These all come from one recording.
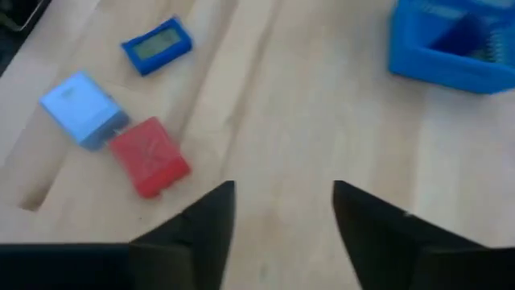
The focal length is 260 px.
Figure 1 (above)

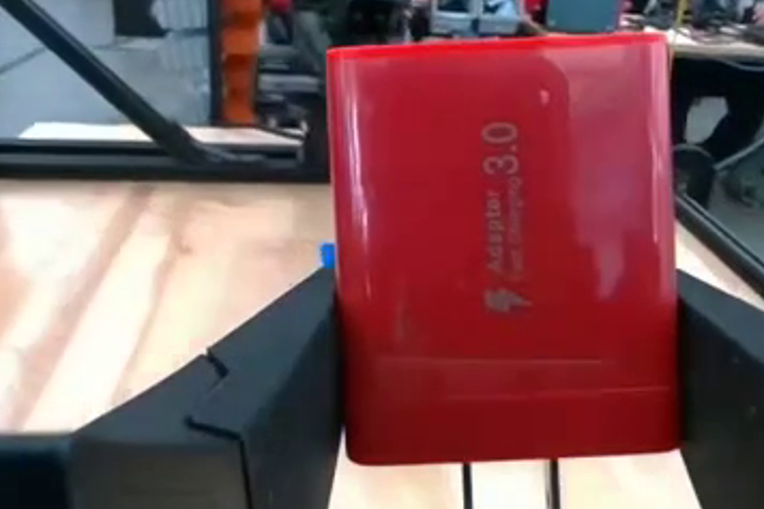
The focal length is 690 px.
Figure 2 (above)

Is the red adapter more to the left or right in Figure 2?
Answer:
right
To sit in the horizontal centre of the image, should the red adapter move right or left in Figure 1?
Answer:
right
